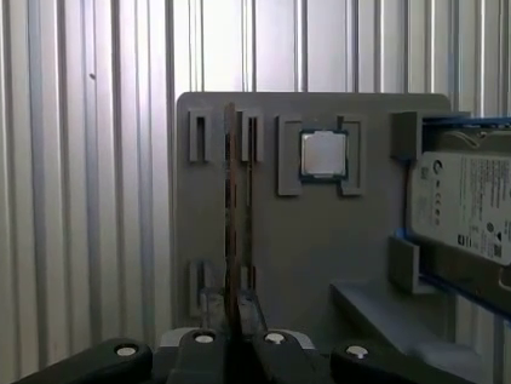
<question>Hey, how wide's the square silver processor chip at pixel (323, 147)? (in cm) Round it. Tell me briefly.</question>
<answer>roughly 3 centimeters</answer>
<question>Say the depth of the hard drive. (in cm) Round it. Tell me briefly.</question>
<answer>Around 26 centimeters.</answer>
